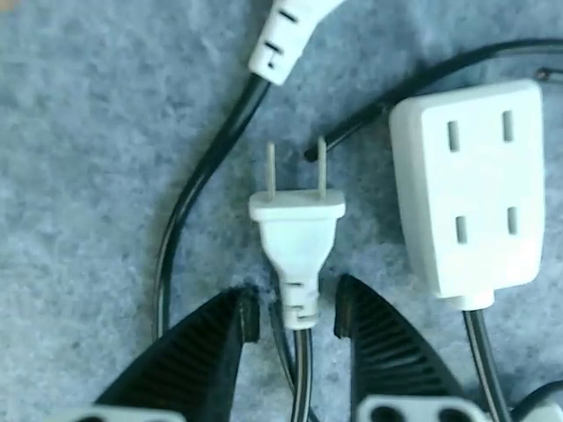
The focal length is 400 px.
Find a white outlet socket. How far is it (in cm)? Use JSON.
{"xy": [465, 194], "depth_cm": 9.0}
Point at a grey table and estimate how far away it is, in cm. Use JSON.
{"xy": [87, 176], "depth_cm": 10.2}
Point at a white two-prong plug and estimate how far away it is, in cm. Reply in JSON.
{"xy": [297, 229], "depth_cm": 10.0}
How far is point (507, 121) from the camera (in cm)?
8.7
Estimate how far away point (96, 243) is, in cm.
10.8
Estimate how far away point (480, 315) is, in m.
0.11
